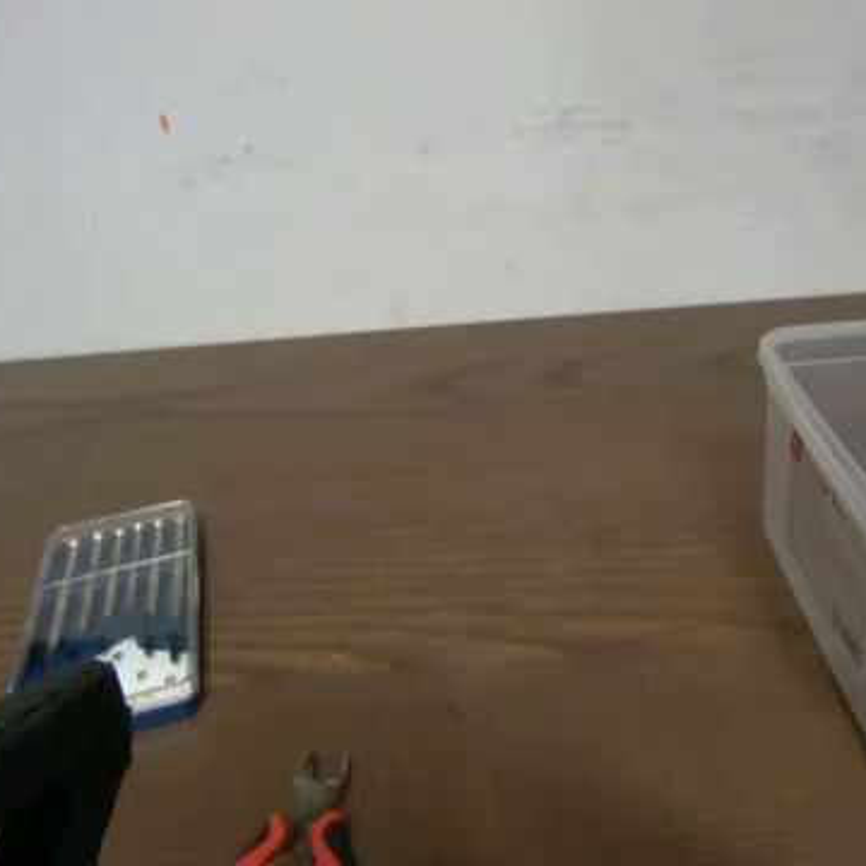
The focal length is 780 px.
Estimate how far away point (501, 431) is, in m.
0.47
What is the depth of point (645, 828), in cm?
25.4
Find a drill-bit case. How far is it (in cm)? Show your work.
Pixel: (116, 580)
Opposite edges: (30, 614), (198, 614)
Size in pixels = 198 - 30 = 168 px
Real size ≈ 7.9 cm
Distance = focal length × real size / size in pixels = 780 × 7.9 / 168 = 36.7 cm
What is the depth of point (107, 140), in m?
0.53
